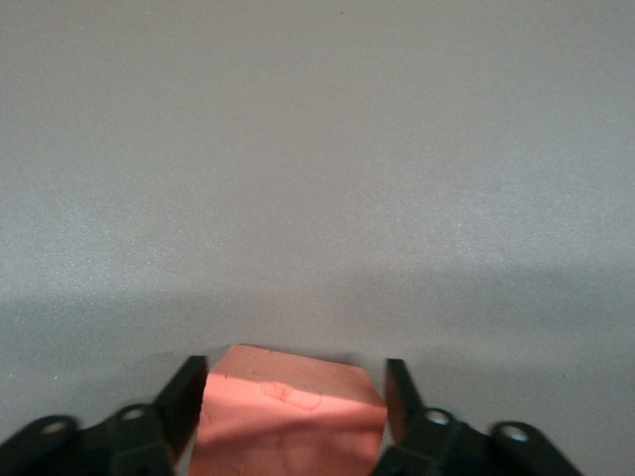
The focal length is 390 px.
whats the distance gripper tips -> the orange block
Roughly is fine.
Distance from the fingertips to the orange block: 5 cm.
